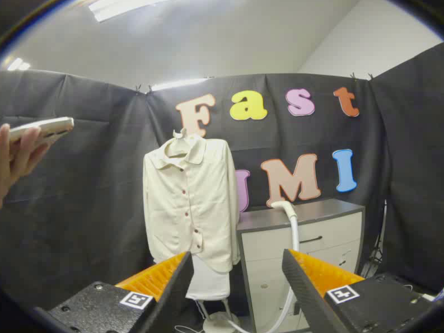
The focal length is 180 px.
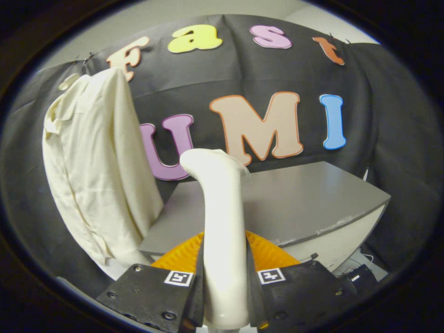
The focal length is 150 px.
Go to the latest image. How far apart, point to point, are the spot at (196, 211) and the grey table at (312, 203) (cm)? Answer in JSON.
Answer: {"answer_cm": 24.6}
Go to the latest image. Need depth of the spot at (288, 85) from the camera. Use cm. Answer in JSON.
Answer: {"answer_cm": 48.2}
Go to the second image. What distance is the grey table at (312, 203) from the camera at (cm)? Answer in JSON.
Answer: {"answer_cm": 25.5}
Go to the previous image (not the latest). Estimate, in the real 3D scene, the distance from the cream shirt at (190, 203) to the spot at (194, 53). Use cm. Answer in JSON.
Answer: {"answer_cm": 173.0}
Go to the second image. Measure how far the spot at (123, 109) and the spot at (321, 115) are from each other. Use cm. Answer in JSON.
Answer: {"answer_cm": 69.3}
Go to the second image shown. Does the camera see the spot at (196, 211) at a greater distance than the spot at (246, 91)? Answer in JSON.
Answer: {"answer": false}
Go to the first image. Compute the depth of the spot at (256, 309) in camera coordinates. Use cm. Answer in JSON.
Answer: {"answer_cm": 57.1}
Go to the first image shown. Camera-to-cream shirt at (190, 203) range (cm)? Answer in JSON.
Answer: {"answer_cm": 70.8}
